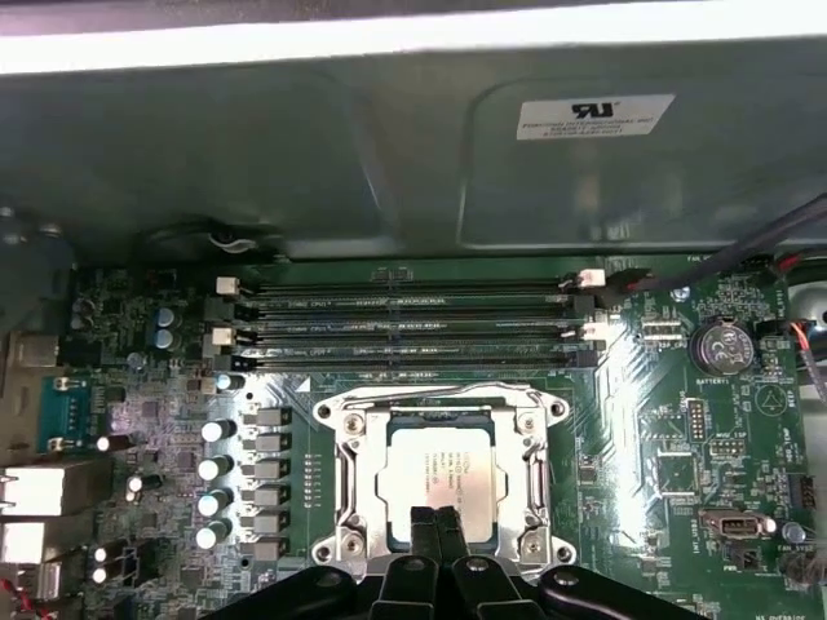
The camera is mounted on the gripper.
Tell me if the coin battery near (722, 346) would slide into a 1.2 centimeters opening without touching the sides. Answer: No.
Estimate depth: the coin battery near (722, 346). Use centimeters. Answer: 20 centimeters.
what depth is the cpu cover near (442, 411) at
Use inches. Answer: 8 inches.
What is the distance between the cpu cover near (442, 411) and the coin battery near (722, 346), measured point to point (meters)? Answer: 0.11 meters.
